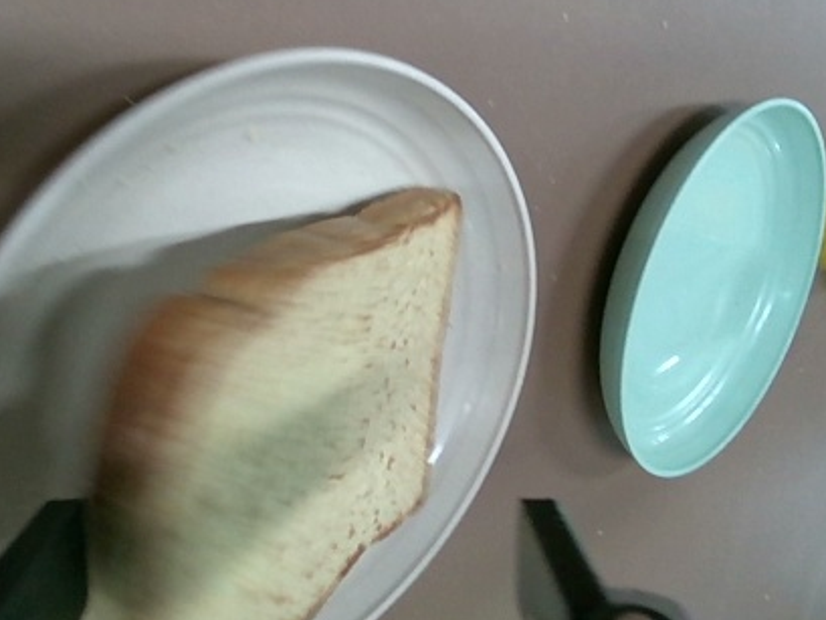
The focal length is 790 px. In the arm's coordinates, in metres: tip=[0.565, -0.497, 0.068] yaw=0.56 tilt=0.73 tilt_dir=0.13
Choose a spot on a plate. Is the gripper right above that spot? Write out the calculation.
Plate: at (207, 136)
Spot straight below the gripper: (259, 478)
Gap right in the image ≈ 0.023 m, ignoring height (the point only appears left of the landing spot because of the viewpoint)
Gap up in the image ≈ 0.065 m
Image right, in the arm's axes = (cos(yaw), sin(yaw)) = (cos(0.56), sin(0.56)) = (0.847, 0.531)
Image up, in the arm's axes = (-sin(yaw), cos(yaw)) = (-0.531, 0.847)
Move = gap right · image right + gap up · image up = 0.023 · (0.847, 0.531) + 0.065 · (-0.531, 0.847) = (-0.015, 0.067) m
Goal = tip + move = (0.565, -0.497) + (-0.015, 0.067) = (0.550, -0.430) m
Length of the move = √((-0.015)² + 0.067²) = 0.069 m
Lined up (within 0.02 m)? 0.069 ≥ 0.02, so no
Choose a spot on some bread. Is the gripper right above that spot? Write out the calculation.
Bread: at (307, 378)
Spot straight below the gripper: (259, 478)
Gap right in the image ≈ 0.020 m
Gap up in the image ≈ 0.013 m
Image right, in the arm's axes = (cos(yaw), sin(yaw)) = (cos(0.56), sin(0.56)) = (0.847, 0.531)
Image up, in the arm's axes = (-sin(yaw), cos(yaw)) = (-0.531, 0.847)
Move = gap right · image right + gap up · image up = 0.020 · (0.847, 0.531) + 0.013 · (-0.531, 0.847) = (0.010, 0.022) m
Goal = tip + move = (0.565, -0.497) + (0.010, 0.022) = (0.575, -0.475) m
Length of the move = √(0.010² + 0.022²) = 0.024 m
Lined up (within 0.02 m)? 0.024 ≥ 0.02, so no
